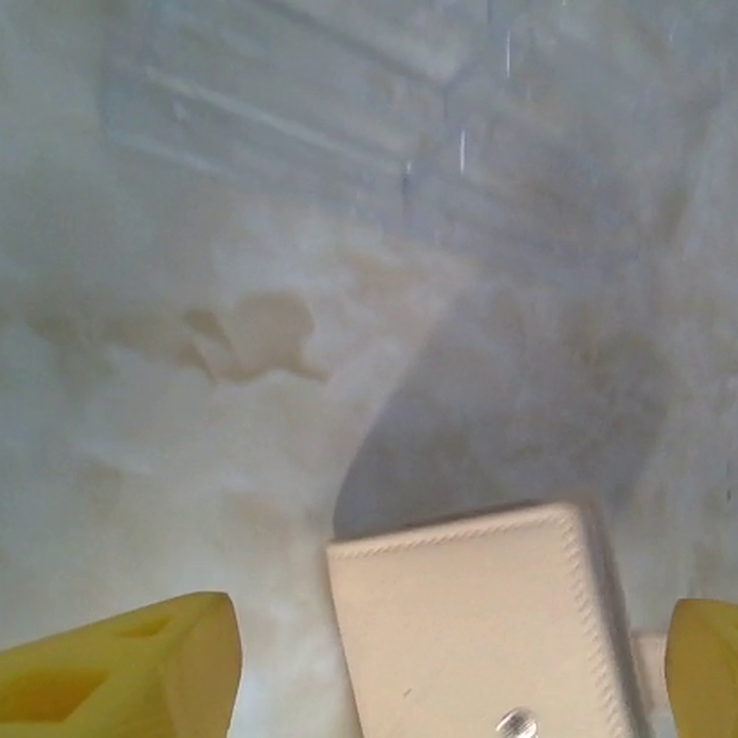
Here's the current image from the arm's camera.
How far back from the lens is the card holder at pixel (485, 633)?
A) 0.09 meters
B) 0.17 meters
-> B
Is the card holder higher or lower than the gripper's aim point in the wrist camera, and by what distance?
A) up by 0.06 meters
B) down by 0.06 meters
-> B
